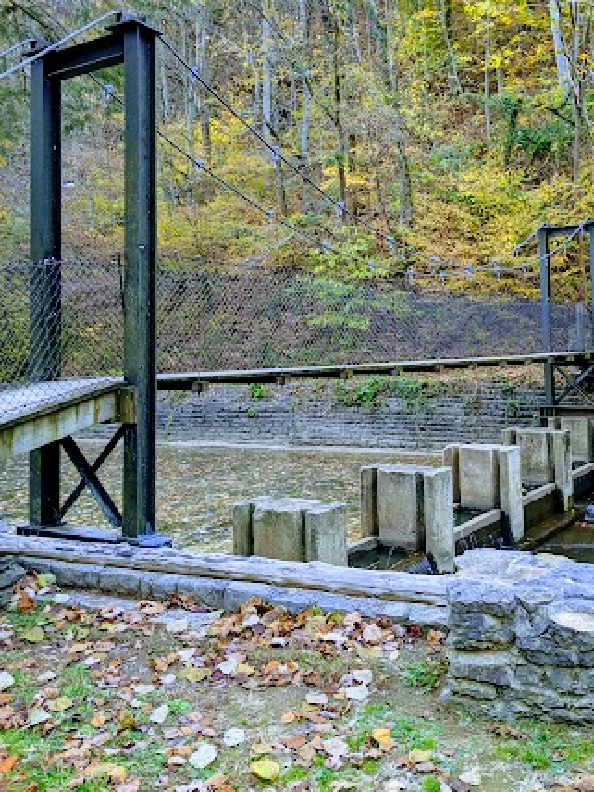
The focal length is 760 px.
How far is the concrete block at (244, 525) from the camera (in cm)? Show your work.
Opposite edges: (243, 501), (242, 556)
Actual size: about 36.7 cm
Apparent size = sqrt((243 - 242)^2 + (556 - 501)^2) = 55 px
Depth = focal length * actual size / apparent size = 760 * 36.7 / 55 = 507.1 cm
